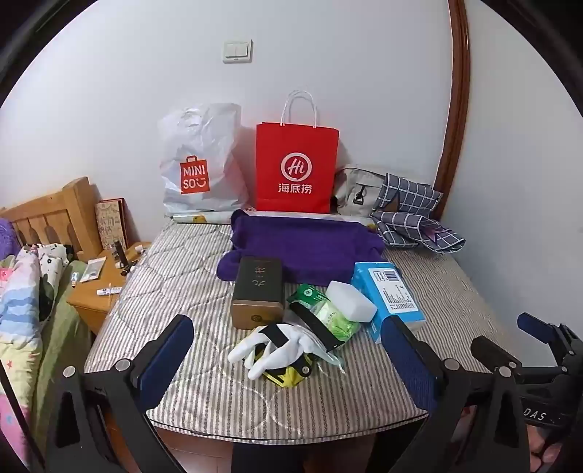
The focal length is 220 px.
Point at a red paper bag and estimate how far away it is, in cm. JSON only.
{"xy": [294, 156], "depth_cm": 58.0}
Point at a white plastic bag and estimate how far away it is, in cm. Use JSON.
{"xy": [201, 133], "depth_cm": 49.4}
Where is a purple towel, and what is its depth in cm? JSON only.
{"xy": [316, 251], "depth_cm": 54.1}
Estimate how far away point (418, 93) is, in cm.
54.9
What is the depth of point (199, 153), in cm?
51.2
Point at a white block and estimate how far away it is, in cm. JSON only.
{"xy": [345, 296], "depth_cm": 34.3}
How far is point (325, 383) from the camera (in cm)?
28.7
